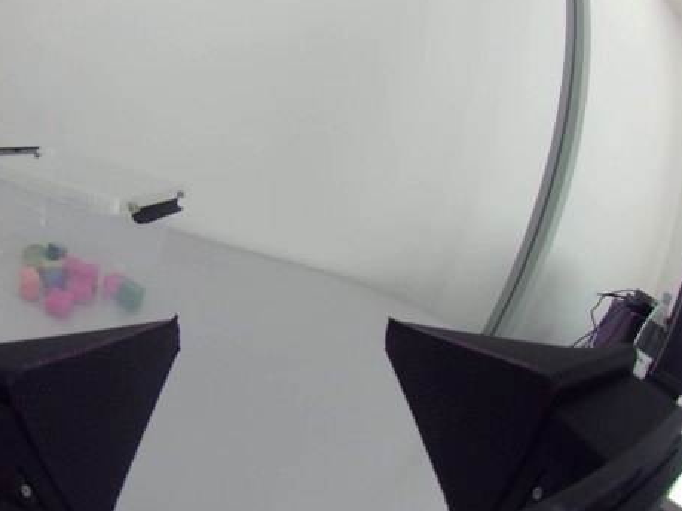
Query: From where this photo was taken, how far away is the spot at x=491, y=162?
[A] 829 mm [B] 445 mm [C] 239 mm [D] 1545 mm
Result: A
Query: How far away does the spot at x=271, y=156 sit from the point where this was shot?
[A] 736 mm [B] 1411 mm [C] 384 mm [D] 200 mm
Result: A
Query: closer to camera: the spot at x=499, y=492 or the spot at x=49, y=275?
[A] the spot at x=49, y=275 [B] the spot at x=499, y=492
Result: B
